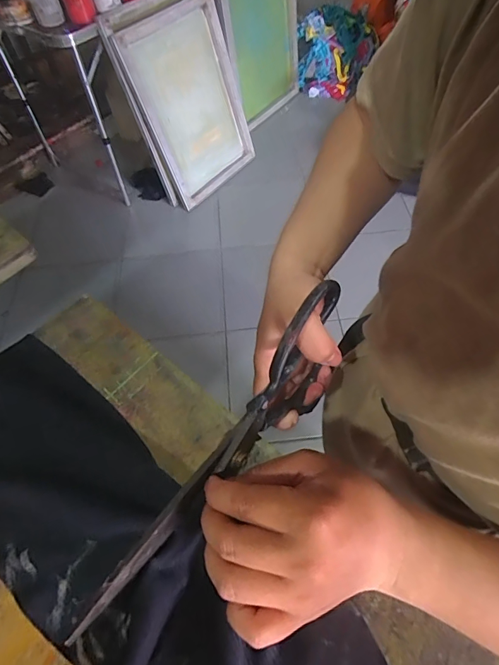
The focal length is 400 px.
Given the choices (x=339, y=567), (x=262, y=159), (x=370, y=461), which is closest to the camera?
(x=339, y=567)

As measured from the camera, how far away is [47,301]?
1.443 m

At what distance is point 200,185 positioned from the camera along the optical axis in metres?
1.753

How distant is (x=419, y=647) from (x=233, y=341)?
3.728 ft

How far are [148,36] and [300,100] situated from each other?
112.9 centimetres

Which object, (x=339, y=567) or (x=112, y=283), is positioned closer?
(x=339, y=567)

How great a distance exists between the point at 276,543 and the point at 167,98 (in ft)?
5.573

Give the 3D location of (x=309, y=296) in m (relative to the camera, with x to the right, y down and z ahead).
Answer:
(0.041, -0.025, 0.265)

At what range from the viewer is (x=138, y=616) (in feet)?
0.746

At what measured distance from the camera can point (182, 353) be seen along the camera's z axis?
4.196ft

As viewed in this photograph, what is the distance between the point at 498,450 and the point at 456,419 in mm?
24

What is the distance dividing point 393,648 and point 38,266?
5.120ft

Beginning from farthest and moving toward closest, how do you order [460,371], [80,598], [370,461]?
[370,461] → [80,598] → [460,371]

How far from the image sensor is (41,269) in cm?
146.1

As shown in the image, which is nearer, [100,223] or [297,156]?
[100,223]

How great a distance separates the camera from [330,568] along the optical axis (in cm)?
19.0

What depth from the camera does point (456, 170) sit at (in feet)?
0.617

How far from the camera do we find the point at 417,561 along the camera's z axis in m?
0.209

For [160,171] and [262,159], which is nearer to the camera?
[160,171]

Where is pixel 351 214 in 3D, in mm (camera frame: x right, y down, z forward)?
(85, -99, 322)

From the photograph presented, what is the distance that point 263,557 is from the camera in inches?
7.59

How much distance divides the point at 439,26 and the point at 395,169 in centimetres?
10.1

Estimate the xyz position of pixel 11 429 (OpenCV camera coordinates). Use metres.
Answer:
(-0.172, 0.068, 0.299)
